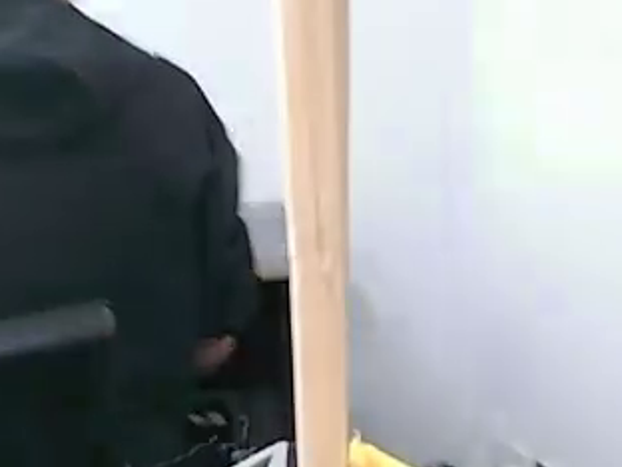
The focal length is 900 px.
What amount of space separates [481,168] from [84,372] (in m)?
1.109

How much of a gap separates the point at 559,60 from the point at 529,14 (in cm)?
10.9

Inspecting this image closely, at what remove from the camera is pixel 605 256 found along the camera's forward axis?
123.9 cm

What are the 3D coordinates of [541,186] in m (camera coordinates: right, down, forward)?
(0.352, -0.072, 1.381)

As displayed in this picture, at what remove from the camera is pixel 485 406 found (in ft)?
5.341

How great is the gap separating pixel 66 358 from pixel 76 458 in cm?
7.0

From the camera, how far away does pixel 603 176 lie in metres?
1.232

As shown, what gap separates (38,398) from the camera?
1.784ft

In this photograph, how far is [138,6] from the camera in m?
1.549

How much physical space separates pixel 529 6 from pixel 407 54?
0.333 meters

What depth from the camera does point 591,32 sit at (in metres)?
1.236

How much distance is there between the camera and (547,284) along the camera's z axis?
4.561 ft

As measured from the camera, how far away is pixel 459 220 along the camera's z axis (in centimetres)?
164.9

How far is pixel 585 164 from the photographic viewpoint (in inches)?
50.07

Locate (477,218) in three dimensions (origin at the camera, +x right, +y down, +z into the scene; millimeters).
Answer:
(291, -26, 1580)

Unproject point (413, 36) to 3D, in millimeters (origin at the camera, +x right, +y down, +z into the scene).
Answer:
(187, -354, 1669)
